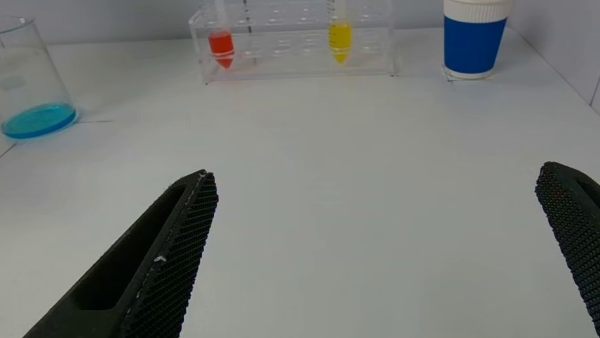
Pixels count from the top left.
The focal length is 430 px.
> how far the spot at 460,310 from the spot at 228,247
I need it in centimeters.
I'd say 16.2 centimeters.
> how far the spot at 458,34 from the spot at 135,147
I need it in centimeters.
I'd say 36.1 centimeters.
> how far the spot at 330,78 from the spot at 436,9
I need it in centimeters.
I'd say 25.3 centimeters.
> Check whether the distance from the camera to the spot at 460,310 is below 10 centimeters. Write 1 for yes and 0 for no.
0
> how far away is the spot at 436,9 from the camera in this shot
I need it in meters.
Depth: 0.654 meters.
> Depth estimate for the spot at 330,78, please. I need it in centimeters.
Somewhere near 52.9 centimeters.
